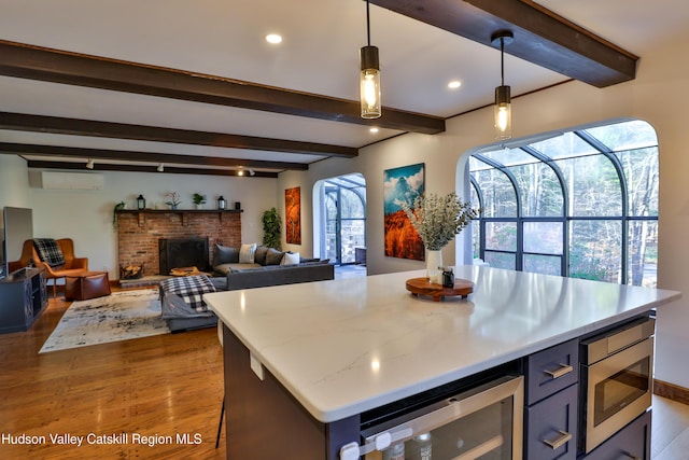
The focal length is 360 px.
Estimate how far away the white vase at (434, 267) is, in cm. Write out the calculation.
Edge pixels: (434, 250), (434, 283)
Physical size ≈ 18.1 cm
Size in the image = 283 - 250 = 33 px
Distance = focal length * physical size / size in the image = 360 * 18.1 / 33 = 197.5 cm
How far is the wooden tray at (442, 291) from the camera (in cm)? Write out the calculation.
Edge pixels: (405, 287), (473, 290)
Physical size ≈ 34.3 cm
Size in the image = sqrt((473 - 405)^2 + (290 - 287)^2) = 68 px
Distance = focal length * physical size / size in the image = 360 * 34.3 / 68 = 181.6 cm
